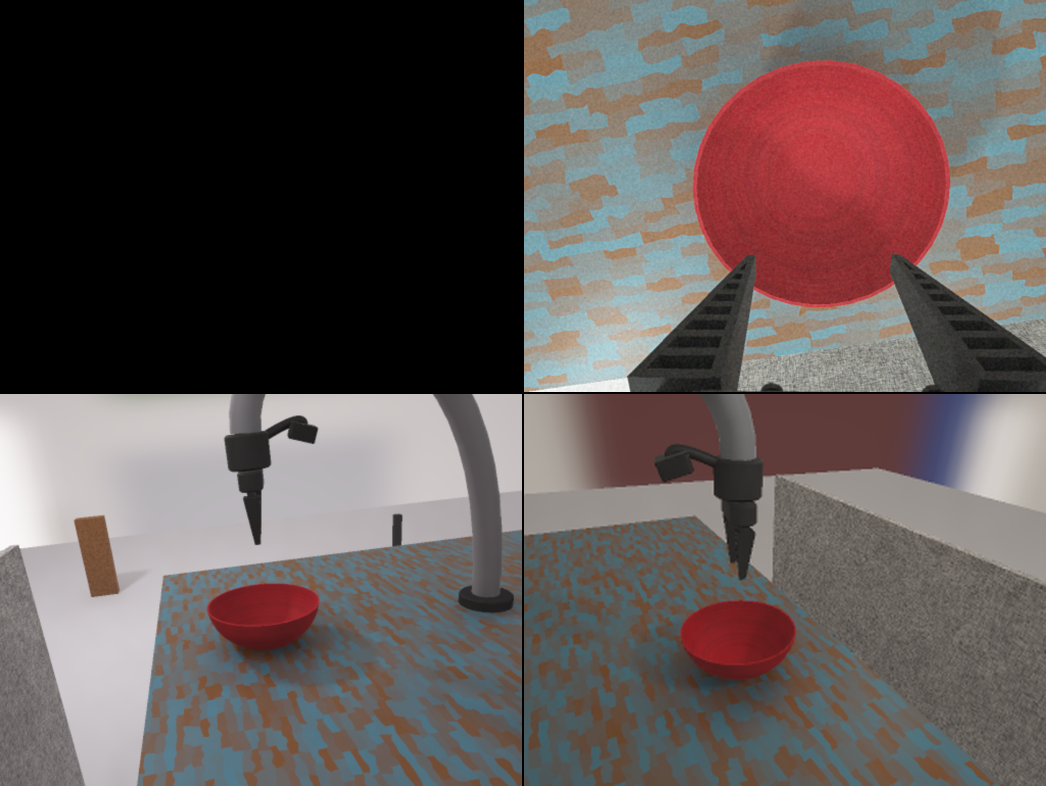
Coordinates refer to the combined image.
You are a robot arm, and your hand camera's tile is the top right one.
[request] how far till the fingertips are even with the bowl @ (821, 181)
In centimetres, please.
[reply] 16.7 cm.
